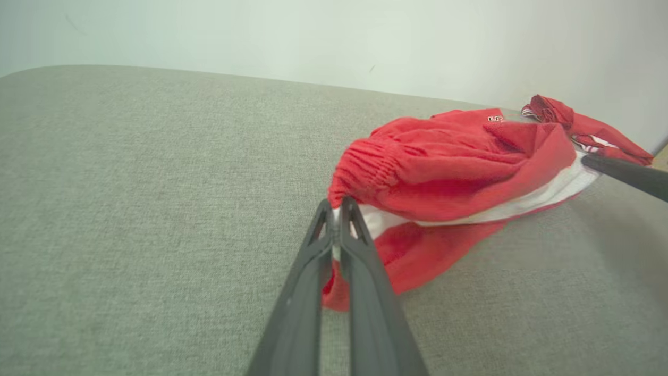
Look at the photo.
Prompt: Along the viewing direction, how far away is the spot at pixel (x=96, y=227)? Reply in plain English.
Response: It's about 15.8 centimeters away.

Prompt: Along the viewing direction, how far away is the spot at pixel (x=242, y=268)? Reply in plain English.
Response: It's about 15.8 centimeters away.

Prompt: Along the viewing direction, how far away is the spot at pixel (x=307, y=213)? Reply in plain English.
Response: It's about 19.6 centimeters away.

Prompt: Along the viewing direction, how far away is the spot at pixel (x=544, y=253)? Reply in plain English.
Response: It's about 21.5 centimeters away.

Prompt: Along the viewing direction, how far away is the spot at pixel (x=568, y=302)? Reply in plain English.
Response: It's about 18.6 centimeters away.

